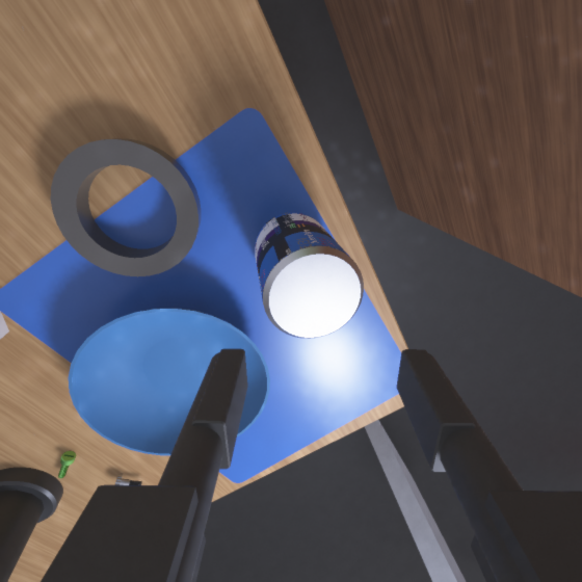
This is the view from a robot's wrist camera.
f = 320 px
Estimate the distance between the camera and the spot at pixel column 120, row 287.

I'd estimate 313 millimetres.

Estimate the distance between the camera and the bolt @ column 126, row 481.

I'd estimate 420 millimetres.

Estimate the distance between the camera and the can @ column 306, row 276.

I'd estimate 217 millimetres.

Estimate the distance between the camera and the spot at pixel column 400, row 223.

I'd estimate 1026 millimetres.

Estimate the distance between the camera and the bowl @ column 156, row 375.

I'd estimate 360 millimetres.

